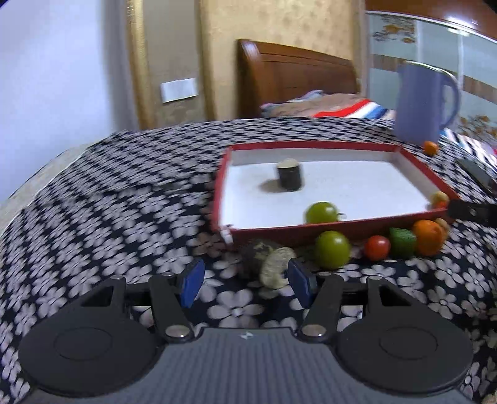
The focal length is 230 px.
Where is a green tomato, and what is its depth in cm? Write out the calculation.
Location: (321, 213)
Edge pixels: (304, 213), (338, 210)
Apparent size = √((338 − 304)² + (213 − 210)²) = 34 px
Physical size ≈ 3.5 cm
Depth = focal length × physical size ÷ apparent size = 230 × 3.5 ÷ 34 = 23.7 cm
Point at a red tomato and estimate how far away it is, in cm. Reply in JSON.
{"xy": [376, 248], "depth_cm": 19.1}
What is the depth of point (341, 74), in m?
1.92
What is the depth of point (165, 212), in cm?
28.2
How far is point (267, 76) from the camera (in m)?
1.22
